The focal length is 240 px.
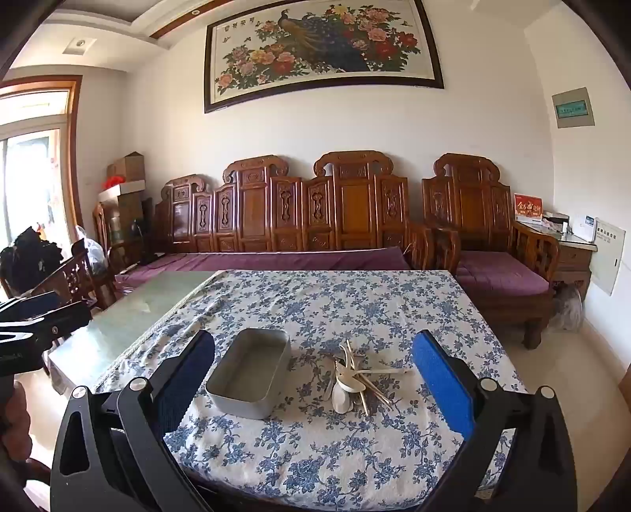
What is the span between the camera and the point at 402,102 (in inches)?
50.99

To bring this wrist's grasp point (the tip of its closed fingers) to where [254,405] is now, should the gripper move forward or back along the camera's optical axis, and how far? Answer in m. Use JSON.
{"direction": "forward", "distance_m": 0.213}

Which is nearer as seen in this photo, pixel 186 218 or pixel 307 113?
pixel 307 113

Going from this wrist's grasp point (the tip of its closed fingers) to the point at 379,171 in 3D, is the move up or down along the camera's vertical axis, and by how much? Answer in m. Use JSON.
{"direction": "up", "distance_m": 0.654}

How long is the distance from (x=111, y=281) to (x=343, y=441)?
2.032 m

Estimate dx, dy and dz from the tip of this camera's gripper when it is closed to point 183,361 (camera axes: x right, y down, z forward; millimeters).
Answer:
(-53, 2, -47)

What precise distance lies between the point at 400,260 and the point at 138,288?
1363 millimetres

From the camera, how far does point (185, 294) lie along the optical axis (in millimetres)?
856

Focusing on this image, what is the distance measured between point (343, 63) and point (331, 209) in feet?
3.596

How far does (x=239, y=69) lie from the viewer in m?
1.372

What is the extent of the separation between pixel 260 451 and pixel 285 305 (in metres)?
0.476

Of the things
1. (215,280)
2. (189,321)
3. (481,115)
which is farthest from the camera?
(481,115)

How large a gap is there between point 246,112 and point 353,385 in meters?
1.867

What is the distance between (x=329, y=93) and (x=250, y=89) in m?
0.604

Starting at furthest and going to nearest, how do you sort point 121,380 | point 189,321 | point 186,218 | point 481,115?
point 186,218
point 481,115
point 189,321
point 121,380

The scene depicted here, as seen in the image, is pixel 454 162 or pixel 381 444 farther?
pixel 454 162

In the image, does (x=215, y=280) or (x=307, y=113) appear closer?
(x=215, y=280)

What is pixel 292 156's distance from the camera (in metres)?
1.587

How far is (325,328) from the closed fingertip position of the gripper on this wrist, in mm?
507

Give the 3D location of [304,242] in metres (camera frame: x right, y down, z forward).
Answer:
(-0.066, -0.155, 1.635)

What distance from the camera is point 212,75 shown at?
4.624 ft

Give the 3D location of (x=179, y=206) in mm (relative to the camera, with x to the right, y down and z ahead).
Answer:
(-1165, -509, 1829)

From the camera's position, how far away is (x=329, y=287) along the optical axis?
83.5 cm

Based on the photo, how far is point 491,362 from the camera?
405 mm

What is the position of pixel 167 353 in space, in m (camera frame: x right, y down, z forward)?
(-0.387, 0.231, 0.526)

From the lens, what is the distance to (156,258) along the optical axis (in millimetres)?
1753

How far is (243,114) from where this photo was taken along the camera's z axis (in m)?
1.527
